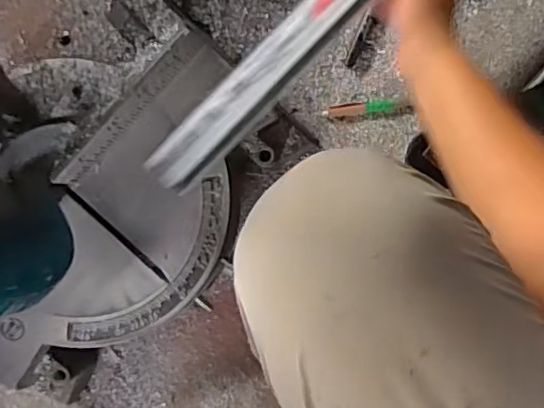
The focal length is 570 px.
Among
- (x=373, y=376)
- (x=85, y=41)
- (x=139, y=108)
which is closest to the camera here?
(x=373, y=376)

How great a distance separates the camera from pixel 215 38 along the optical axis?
0.748m

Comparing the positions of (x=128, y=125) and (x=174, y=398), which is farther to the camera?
(x=174, y=398)

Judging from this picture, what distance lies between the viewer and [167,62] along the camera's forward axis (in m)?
0.631

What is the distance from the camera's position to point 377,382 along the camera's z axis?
0.884 ft

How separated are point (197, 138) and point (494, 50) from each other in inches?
15.54

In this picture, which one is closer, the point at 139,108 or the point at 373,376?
the point at 373,376

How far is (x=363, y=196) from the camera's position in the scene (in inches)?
10.74

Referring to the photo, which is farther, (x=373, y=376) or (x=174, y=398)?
(x=174, y=398)

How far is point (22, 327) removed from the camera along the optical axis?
72.4cm

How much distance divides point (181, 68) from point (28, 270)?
30.1 centimetres

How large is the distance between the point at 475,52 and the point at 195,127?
373 mm

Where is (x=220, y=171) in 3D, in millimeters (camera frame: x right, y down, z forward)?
(-54, -36, 672)

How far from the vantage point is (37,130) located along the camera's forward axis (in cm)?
68.1

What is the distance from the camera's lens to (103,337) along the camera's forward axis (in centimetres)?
71.4

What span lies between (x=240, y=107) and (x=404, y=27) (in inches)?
7.05

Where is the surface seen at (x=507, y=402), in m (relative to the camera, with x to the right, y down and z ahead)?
(0.119, 0.100, 0.265)

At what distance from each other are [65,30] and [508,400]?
708 millimetres

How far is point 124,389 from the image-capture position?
797 mm

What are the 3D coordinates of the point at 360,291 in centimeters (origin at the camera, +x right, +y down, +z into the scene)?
(4.3, 4.1, 26.1)

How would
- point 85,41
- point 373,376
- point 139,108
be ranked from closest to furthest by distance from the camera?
point 373,376 < point 139,108 < point 85,41

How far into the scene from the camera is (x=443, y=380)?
0.264 m

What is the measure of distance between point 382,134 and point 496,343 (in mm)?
483
